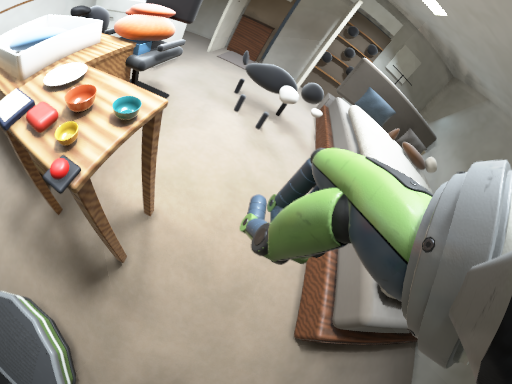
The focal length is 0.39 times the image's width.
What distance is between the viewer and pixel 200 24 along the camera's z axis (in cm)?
302.3

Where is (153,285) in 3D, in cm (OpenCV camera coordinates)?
(-54.7, 49.9, 88.0)

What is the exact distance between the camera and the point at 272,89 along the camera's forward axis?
1.893 metres

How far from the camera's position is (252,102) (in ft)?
7.629

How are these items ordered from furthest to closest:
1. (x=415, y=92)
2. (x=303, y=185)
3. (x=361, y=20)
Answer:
(x=415, y=92) > (x=361, y=20) > (x=303, y=185)

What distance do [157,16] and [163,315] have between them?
1906 millimetres

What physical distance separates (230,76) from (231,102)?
2.471ft

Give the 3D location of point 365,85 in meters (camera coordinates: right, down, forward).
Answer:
(1.626, -1.581, 2.339)

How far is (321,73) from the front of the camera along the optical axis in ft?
10.784

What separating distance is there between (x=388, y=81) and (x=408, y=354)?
3678mm

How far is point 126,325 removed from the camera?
2.268ft

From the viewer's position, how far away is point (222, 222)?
1.284 metres

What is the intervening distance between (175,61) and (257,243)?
9.731 ft

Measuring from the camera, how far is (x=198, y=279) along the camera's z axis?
1015mm

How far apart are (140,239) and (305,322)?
3.609ft

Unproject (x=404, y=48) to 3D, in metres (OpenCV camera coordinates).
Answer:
(2.844, -2.748, 2.316)

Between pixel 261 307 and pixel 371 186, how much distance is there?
4.056ft

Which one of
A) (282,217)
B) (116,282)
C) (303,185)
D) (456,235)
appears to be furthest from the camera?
(116,282)

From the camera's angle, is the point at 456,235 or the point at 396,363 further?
the point at 396,363

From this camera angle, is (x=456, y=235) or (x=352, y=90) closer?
(x=456, y=235)

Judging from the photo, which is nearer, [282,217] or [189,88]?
[282,217]

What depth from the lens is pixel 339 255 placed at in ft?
3.818

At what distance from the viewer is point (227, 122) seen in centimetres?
187.6
